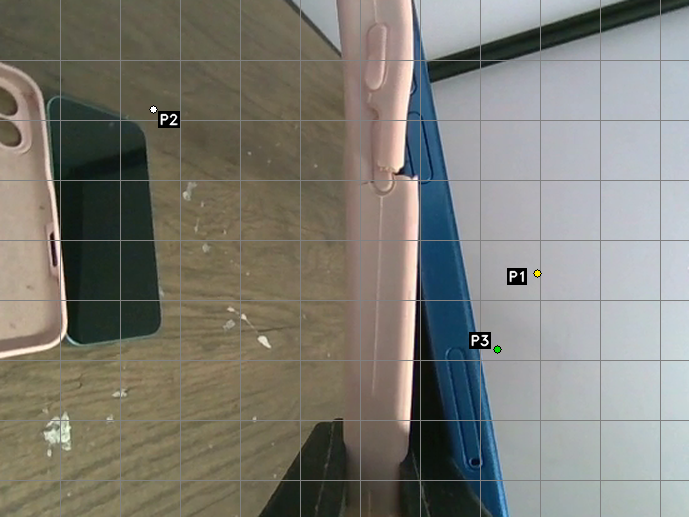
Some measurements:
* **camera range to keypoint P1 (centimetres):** 80.0
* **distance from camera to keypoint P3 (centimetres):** 81.5
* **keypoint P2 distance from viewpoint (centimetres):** 37.7
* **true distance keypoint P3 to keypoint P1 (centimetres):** 14.4
